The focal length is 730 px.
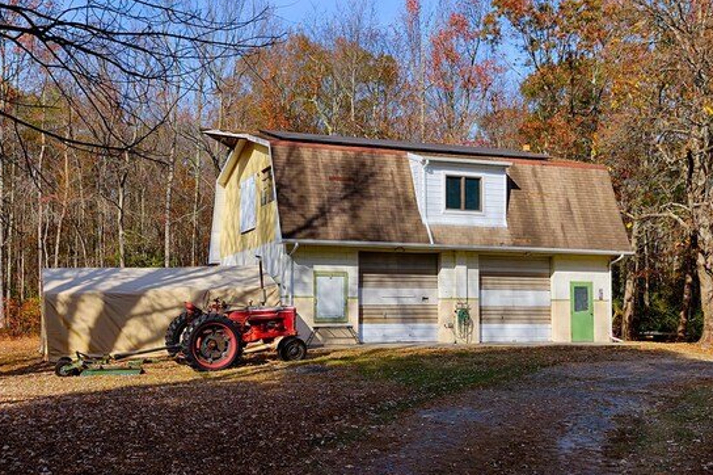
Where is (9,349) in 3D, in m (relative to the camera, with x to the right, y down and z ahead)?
(-9.99, 3.23, 20.79)

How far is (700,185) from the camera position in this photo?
860 inches

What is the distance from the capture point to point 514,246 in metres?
21.4

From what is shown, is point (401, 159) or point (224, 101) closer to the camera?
point (401, 159)

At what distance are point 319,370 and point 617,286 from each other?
72.7 feet

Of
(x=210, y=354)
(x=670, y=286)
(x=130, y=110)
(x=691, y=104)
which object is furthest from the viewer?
(x=670, y=286)

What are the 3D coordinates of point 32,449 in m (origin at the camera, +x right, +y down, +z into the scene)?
(-3.33, 2.17, 7.41)

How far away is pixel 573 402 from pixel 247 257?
14.1m

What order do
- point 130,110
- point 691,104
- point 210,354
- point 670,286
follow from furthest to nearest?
point 670,286
point 691,104
point 210,354
point 130,110

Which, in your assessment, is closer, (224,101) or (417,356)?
(417,356)

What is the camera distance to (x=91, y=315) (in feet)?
57.3

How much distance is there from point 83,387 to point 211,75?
8.42m

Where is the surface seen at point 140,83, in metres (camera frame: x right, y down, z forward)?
(-1.89, -1.35, 6.33)

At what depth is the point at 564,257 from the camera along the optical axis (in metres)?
22.6

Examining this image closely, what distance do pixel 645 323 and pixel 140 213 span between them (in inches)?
908

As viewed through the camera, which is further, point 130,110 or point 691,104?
point 691,104

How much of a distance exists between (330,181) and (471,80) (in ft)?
58.2

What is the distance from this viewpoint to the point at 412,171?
21535 millimetres

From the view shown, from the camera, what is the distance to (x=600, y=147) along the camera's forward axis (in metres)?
23.7

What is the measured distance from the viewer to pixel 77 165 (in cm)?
3083

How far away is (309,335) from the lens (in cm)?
1959

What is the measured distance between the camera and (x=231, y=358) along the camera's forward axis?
1541 cm

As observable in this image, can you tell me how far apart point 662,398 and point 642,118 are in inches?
472
